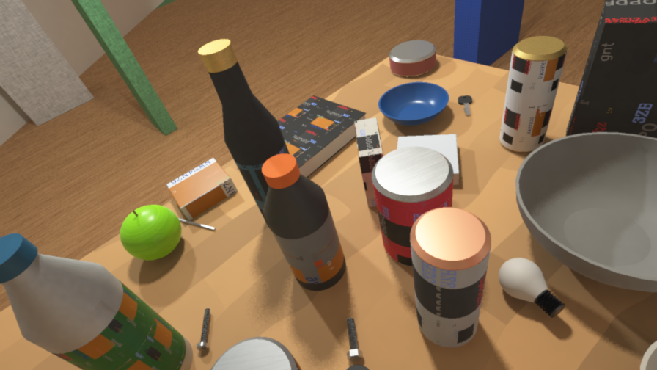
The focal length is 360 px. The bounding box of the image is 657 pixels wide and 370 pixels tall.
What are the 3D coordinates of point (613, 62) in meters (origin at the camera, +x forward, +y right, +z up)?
(0.352, 0.280, 0.120)

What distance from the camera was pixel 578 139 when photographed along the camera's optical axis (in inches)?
15.01

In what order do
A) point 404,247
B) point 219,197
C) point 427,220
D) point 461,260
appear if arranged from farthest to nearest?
point 219,197 > point 404,247 > point 427,220 > point 461,260

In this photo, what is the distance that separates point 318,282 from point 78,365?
0.689 ft

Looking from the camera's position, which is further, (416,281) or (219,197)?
(219,197)

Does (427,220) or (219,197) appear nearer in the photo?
(427,220)

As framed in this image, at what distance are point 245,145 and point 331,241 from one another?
0.129m

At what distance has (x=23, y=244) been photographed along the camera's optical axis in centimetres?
22.9

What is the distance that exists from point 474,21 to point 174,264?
5.264 feet

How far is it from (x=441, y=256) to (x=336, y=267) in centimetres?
16.0

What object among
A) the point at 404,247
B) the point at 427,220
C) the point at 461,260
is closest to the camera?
the point at 461,260

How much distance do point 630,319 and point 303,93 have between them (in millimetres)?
1814

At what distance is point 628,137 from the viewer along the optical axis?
1.199 ft

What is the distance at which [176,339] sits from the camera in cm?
34.2

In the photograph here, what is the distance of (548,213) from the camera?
15.08 inches

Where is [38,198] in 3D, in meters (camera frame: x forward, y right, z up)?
(1.772, -1.435, -0.067)

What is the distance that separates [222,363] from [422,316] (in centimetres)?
17.9

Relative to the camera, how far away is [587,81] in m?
0.373

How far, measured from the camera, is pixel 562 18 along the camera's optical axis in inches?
77.00

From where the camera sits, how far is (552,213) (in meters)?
0.385

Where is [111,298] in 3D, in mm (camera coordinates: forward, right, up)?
(270, -164, -86)

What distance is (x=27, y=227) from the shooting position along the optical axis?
5.320 ft
